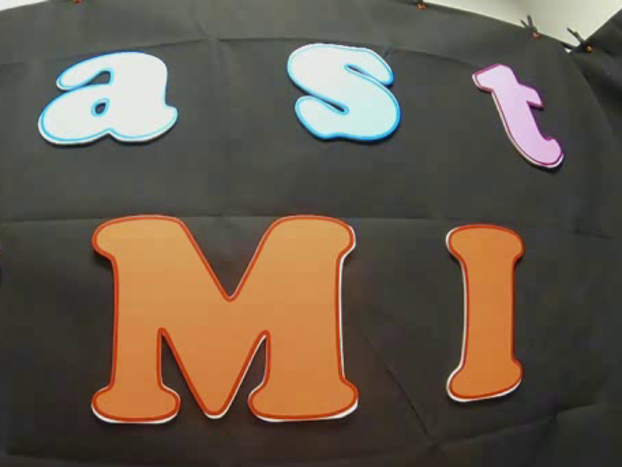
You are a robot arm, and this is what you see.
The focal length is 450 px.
From the lens, the spot at pixel 40,134 is about 57.3 centimeters away.
Taking depth into account, the spot at pixel 167,421 and the spot at pixel 209,443 are 6.8 centimeters apart.
The camera's distance to the spot at pixel 475,144 is greater than its distance to the spot at pixel 415,429 by 15.2 centimeters.
The estimated depth of the spot at pixel 60,265 from the camera is 51.3 centimeters.
From the viewpoint of this photo, the spot at pixel 209,443 is 50.6 centimeters away.
Between the spot at pixel 60,265 and the spot at pixel 40,134, the distance is 25.4 centimeters.
The camera is separated from the spot at pixel 167,421 by 49.7 centimeters.
